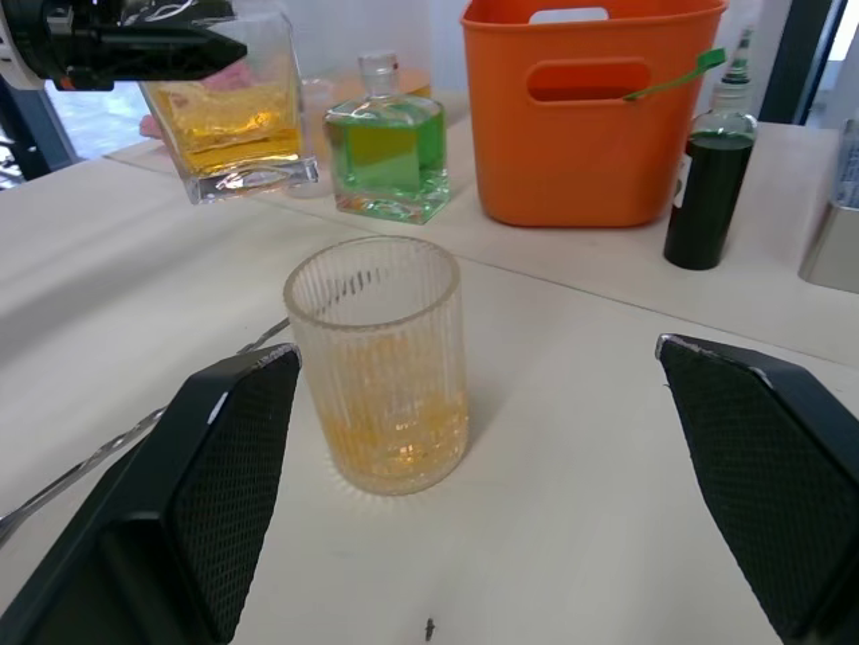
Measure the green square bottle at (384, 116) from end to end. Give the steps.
True size ≈ 12.5 cm
Endpoints: (380, 56), (391, 219)
Size in the image = √((391 − 380)² + (219 − 56)²) = 163 px
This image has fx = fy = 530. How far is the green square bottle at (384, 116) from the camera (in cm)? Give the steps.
Depth = focal length × true size ÷ size in the image = 530 × 12.5 ÷ 163 = 40.6 cm
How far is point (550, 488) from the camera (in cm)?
22.8
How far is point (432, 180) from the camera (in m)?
0.443
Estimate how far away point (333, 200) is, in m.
0.489
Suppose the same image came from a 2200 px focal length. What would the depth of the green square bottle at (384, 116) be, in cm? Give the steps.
Depth = focal length × true size ÷ size in the image = 2200 × 12.5 ÷ 163 = 168.7 cm
